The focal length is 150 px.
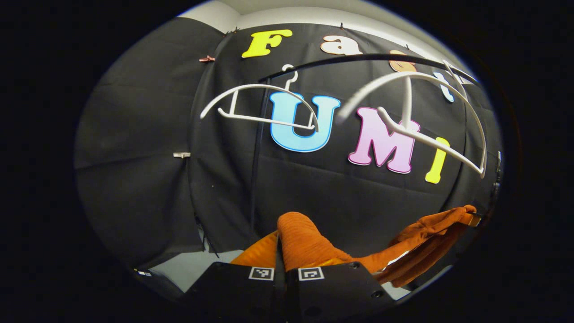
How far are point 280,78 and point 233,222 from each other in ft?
3.527

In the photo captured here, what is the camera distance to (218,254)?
923mm

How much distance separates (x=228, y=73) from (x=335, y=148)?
2.603 ft

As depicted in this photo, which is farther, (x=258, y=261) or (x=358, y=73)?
(x=358, y=73)

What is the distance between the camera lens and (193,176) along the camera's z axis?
0.752 meters

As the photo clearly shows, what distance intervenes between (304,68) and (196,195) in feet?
3.112

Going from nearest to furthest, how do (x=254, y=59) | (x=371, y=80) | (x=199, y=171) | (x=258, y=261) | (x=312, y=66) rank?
(x=258, y=261) < (x=312, y=66) < (x=371, y=80) < (x=254, y=59) < (x=199, y=171)

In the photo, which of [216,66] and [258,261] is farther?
[216,66]

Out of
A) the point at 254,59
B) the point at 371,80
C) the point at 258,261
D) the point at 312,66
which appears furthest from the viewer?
the point at 254,59

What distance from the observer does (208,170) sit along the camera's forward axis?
0.777 metres

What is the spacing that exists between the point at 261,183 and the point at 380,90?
0.809 metres

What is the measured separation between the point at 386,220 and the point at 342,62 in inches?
32.29

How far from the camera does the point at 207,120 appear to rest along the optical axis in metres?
0.727

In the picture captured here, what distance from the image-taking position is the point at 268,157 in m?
0.685

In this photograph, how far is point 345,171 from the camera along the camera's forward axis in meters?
0.600

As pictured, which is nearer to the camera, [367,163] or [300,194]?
[367,163]

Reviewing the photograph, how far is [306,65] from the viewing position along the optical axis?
264mm

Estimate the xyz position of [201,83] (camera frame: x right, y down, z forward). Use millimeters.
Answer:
(-542, -577, 650)

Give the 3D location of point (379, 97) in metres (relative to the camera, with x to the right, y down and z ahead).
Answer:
(0.430, -0.355, 0.499)

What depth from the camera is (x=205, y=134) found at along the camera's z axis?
740mm

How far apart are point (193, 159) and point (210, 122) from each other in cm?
26.8

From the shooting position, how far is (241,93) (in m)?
0.664

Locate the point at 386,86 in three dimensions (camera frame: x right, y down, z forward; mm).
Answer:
(486, -432, 475)
